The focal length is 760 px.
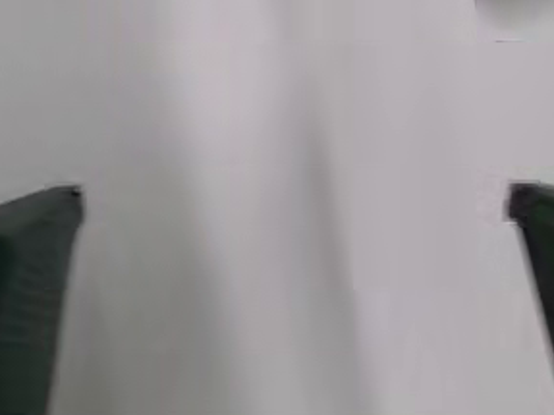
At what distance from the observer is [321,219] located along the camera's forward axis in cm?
18.2

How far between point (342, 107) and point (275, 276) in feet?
0.139

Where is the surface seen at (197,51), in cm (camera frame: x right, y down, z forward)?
(-1.7, -3.4, 16.1)

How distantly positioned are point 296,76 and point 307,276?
0.154 feet

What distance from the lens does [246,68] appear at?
16.7 centimetres

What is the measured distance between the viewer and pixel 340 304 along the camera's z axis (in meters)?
0.187

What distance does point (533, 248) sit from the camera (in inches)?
3.93

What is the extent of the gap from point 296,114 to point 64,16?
0.187 ft

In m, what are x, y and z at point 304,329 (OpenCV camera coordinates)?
(0.006, 0.028, 0.183)

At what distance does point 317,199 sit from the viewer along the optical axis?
181 millimetres

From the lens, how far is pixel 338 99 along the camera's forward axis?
0.179m

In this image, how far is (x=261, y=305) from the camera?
0.580 feet

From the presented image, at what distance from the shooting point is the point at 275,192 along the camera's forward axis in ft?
0.576

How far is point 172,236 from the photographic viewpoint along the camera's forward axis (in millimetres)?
164

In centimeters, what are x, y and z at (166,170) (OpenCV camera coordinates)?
(-2.3, -0.8, 16.2)

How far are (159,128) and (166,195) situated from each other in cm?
1.5
